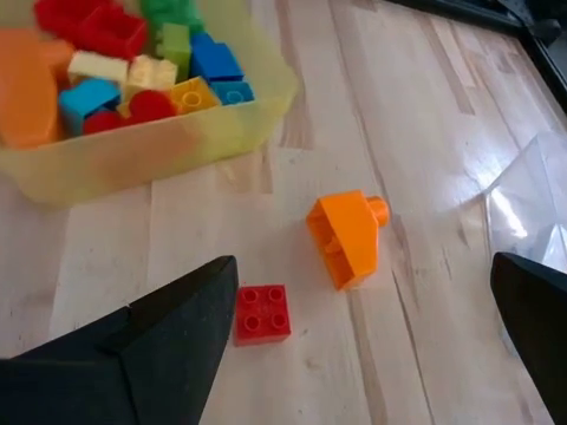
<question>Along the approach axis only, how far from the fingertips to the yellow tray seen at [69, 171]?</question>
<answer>approximately 11.5 centimeters</answer>
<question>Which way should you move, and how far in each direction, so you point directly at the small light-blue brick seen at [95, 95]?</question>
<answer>17.0 centimeters left; 3.8 centimeters up</answer>
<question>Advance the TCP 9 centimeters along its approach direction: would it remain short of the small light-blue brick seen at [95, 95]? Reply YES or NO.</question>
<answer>YES</answer>
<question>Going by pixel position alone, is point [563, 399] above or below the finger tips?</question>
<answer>below</answer>
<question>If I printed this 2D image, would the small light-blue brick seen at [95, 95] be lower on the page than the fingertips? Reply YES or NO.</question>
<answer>NO</answer>
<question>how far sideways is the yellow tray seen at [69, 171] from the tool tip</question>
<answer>16.4 centimeters left</answer>
